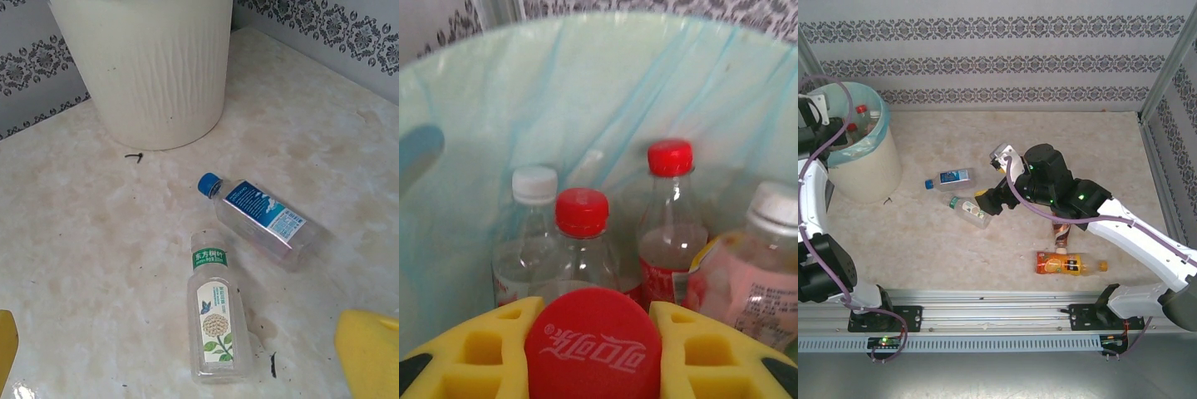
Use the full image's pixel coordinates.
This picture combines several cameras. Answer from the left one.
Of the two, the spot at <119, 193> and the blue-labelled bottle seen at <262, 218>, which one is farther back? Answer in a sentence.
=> When the spot at <119, 193> and the blue-labelled bottle seen at <262, 218> are compared by camera distance, the farther is the spot at <119, 193>.
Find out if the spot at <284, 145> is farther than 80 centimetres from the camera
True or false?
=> false
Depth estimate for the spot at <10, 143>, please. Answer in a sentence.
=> In camera coordinates, the spot at <10, 143> has a depth of 56.6 centimetres.
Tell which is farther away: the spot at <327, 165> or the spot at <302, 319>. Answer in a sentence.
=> Ranking the spot at <327, 165> and the spot at <302, 319> by depth, the farther comes out as the spot at <327, 165>.
